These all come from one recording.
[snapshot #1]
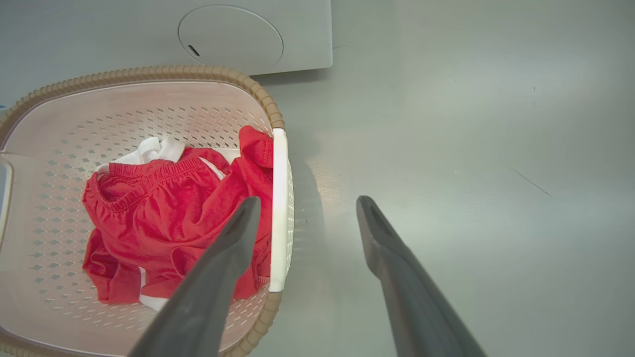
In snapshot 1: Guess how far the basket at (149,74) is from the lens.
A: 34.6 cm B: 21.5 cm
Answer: B
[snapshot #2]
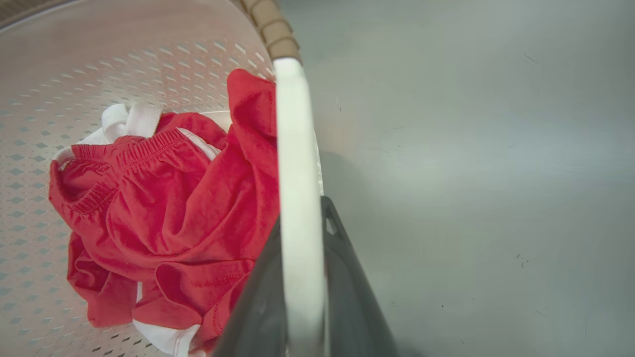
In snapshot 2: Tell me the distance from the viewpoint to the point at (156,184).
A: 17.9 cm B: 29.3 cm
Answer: A
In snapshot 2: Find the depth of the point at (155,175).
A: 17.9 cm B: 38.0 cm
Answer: A
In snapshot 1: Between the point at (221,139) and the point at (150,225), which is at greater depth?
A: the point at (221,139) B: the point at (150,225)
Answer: A
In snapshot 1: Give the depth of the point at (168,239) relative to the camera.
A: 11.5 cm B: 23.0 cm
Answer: B
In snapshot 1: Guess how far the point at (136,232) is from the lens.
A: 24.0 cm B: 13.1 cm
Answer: A
